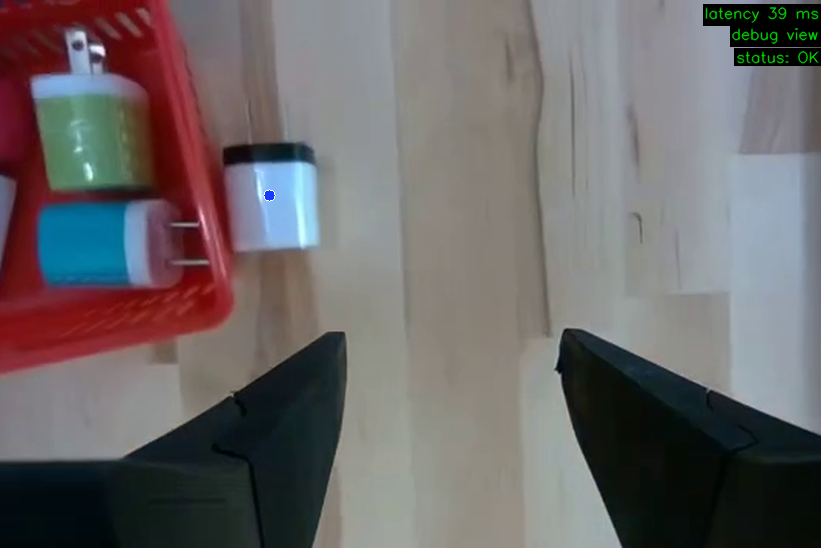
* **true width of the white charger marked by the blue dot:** 1 inch
